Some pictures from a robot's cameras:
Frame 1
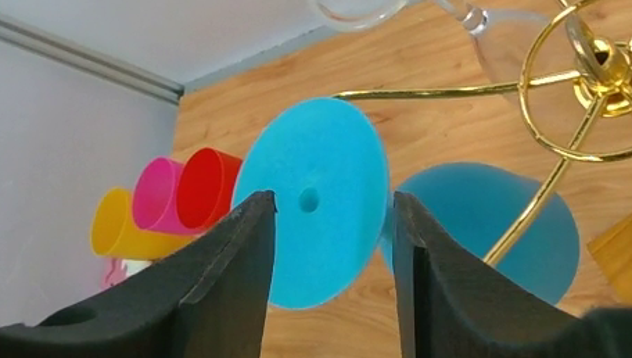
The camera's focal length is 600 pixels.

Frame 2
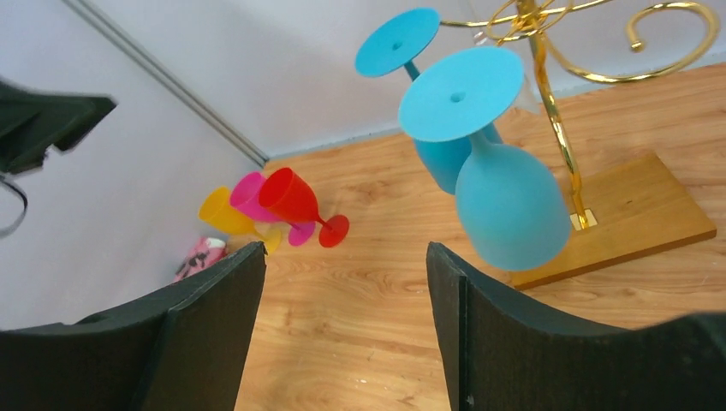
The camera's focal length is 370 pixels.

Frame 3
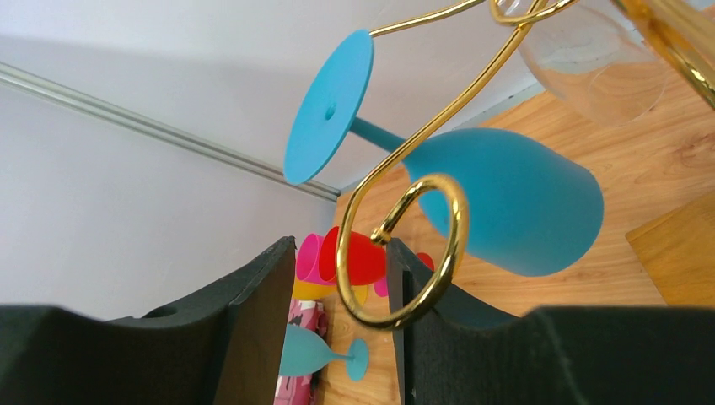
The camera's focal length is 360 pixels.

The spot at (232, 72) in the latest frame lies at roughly 62 centimeters from the camera.
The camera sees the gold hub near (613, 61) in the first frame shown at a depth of 16 centimeters.
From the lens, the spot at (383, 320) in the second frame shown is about 56 centimeters away.
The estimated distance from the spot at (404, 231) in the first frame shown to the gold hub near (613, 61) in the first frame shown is 9 centimeters.
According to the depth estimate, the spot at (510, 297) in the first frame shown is 8 centimeters from the camera.
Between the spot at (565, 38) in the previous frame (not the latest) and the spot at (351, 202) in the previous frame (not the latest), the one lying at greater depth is the spot at (351, 202) in the previous frame (not the latest).
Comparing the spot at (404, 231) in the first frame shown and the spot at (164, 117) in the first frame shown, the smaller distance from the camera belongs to the spot at (404, 231) in the first frame shown.
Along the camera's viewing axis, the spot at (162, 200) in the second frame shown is 88 centimeters out.
